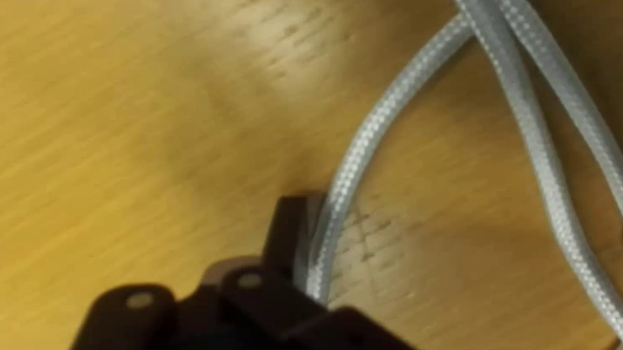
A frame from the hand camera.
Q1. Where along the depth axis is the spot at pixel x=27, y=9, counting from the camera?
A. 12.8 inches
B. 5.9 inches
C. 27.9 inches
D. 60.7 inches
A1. B

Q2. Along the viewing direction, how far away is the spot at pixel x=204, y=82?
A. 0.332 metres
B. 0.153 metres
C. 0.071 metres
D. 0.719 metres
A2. B

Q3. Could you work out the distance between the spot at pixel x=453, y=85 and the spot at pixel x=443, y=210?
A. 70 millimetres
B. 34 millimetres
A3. B

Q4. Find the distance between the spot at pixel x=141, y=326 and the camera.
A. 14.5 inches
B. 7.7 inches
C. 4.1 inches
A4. C

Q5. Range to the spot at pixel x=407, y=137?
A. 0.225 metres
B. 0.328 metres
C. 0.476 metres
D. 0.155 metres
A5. D

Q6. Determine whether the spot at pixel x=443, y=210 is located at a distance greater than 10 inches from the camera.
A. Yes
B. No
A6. B

